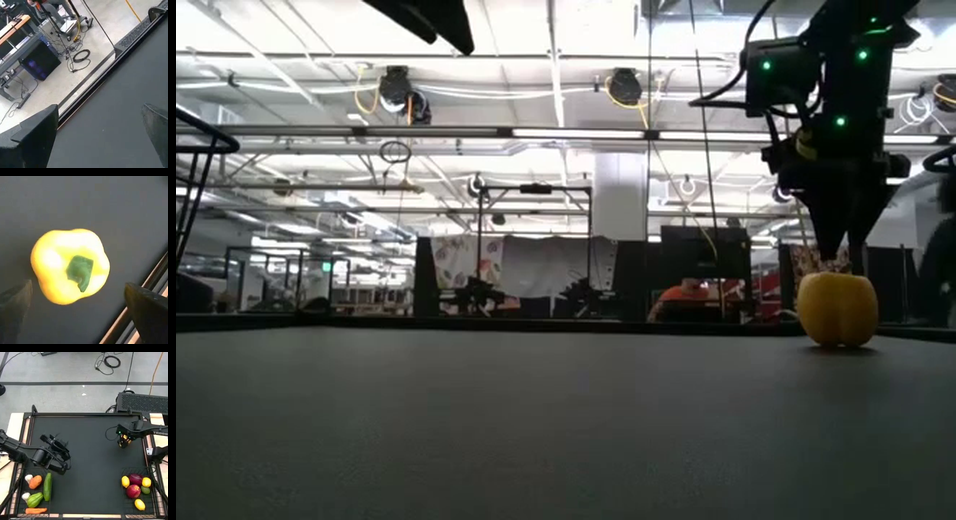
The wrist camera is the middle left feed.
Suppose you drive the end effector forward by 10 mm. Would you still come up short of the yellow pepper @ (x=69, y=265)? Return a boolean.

True

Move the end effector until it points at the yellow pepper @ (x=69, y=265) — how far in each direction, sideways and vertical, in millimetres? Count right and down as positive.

(-7, -5)

